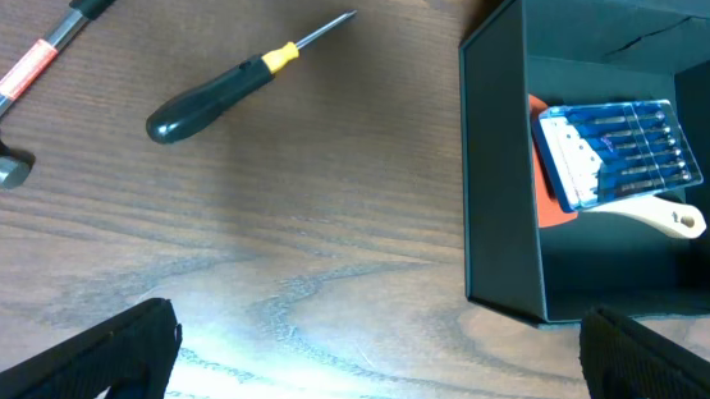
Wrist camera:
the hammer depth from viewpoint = 21.3 cm
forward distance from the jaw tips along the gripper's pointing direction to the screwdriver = 15.6 cm
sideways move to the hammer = left 19.3 cm
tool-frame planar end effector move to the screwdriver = left 10.8 cm, up 0.2 cm
